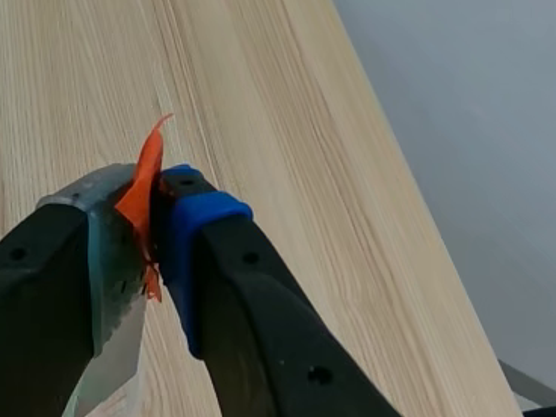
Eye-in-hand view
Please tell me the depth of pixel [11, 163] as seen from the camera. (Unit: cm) 43.2cm
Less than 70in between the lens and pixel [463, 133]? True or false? true
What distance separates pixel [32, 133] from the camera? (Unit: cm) 45.2cm
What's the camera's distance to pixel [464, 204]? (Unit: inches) 42.3in
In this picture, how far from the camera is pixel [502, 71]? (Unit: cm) 85.8cm
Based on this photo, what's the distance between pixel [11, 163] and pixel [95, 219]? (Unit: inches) 14.7in
